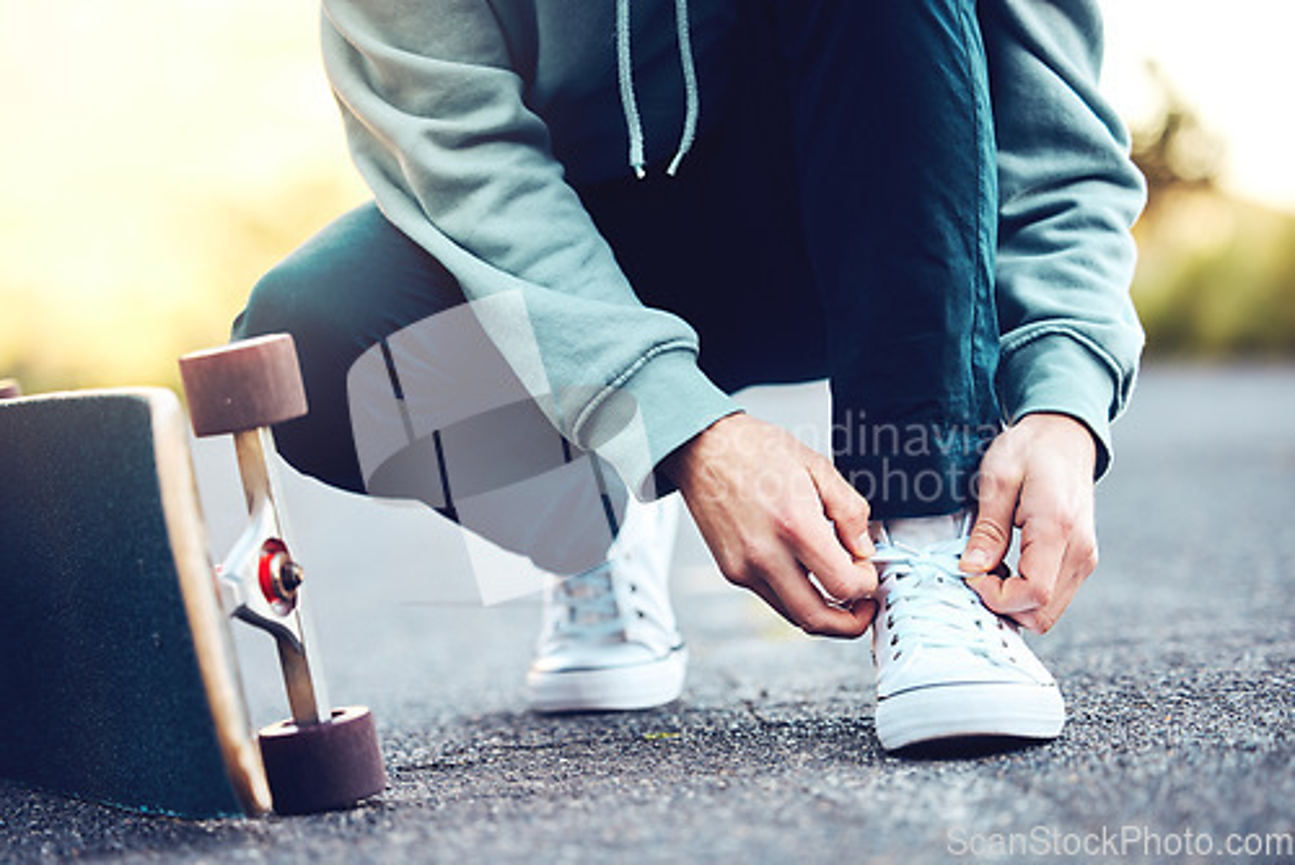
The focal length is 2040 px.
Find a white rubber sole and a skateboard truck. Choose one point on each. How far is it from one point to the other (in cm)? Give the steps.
White rubber sole: at (969, 713), depth ≈ 107.4 cm
Skateboard truck: at (278, 578), depth ≈ 104.6 cm
Offset in the image plane ≈ 36.5 cm
Depth offset = 107.4 - 104.6 = 2.8 cm
Total distance = sqrt(offset in the image plane^2 + depth offset^2) = sqrt(36.5^2 + 2.8^2) = 36.6 cm
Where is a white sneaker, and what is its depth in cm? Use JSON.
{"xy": [949, 648], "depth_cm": 110.0}
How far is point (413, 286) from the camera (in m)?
1.299
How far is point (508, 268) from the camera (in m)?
1.207
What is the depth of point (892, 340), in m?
1.119
